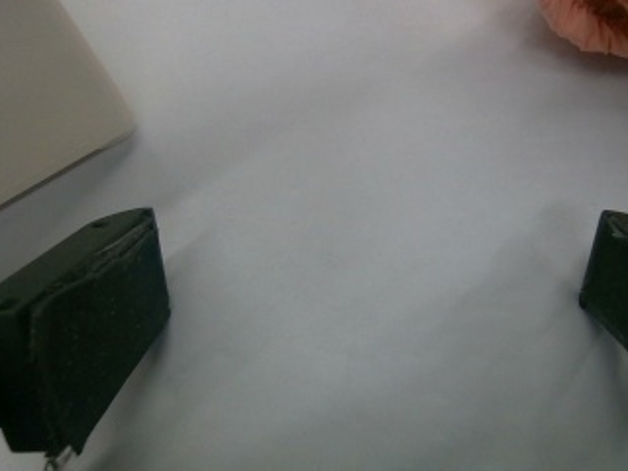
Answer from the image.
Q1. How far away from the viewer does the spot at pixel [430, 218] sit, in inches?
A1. 4.0 inches

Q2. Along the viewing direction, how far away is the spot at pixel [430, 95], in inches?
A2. 4.6 inches

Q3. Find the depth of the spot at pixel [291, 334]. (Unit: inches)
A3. 3.7 inches

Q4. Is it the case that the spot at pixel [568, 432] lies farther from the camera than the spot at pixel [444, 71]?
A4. nope

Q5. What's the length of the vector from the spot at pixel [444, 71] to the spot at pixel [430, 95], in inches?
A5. 0.4 inches

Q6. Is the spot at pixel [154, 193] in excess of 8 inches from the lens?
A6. nope

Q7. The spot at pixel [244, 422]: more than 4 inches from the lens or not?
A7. nope

